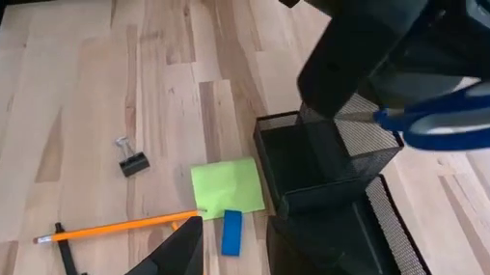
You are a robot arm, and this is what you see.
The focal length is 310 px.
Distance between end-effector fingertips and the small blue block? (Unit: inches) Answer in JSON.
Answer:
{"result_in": 9}
